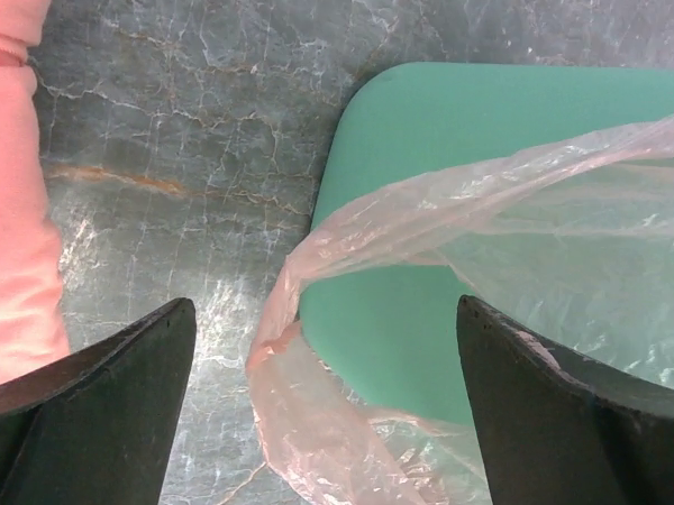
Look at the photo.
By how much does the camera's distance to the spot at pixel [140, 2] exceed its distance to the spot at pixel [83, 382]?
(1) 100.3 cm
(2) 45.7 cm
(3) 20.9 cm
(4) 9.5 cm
(4)
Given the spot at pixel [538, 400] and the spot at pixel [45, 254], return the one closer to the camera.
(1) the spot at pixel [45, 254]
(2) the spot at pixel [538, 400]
(2)
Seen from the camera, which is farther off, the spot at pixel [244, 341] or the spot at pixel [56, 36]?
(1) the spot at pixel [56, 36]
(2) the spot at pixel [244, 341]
(2)
